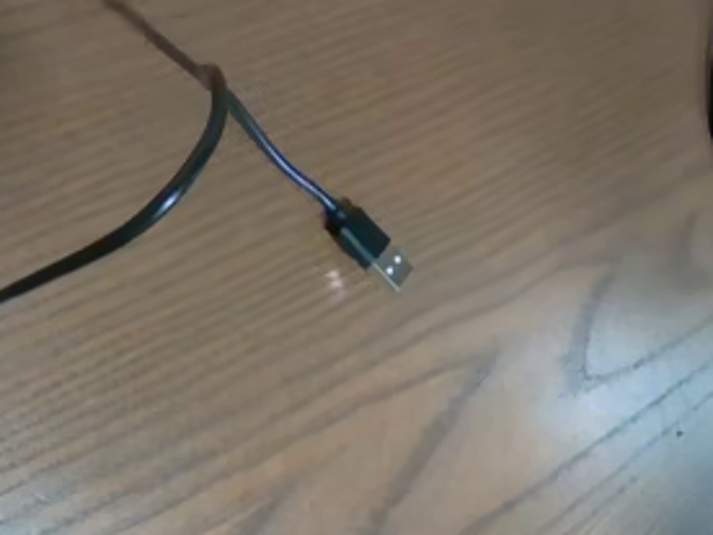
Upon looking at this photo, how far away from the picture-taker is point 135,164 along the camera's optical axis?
0.232m

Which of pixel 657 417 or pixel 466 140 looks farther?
pixel 657 417

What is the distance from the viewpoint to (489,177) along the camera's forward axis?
0.334 metres

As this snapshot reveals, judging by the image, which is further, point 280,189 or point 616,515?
point 616,515

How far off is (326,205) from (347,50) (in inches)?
2.10

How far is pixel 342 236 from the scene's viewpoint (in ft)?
0.915

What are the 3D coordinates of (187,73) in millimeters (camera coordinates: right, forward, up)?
(-50, 244, 57)

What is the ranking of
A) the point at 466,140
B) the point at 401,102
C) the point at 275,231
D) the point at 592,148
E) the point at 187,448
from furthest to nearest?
1. the point at 592,148
2. the point at 466,140
3. the point at 401,102
4. the point at 275,231
5. the point at 187,448

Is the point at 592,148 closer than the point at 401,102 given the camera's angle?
No

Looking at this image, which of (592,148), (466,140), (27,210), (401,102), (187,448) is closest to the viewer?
(27,210)

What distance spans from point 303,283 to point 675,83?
0.244m

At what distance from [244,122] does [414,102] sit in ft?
0.247

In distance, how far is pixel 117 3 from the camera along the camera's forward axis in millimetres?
229

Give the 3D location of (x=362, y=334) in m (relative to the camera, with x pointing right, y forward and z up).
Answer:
(0.001, 0.288, -0.023)

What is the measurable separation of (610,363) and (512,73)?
0.135 m

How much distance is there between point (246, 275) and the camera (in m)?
0.257

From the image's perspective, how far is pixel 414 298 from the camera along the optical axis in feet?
1.003

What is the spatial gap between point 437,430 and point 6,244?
0.566 ft

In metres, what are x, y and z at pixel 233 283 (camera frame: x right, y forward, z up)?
(-0.038, 0.253, -0.005)

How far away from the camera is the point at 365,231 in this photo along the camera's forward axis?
0.283 m

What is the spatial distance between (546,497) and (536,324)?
0.235ft

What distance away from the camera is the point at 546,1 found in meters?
0.359

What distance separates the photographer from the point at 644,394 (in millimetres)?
404
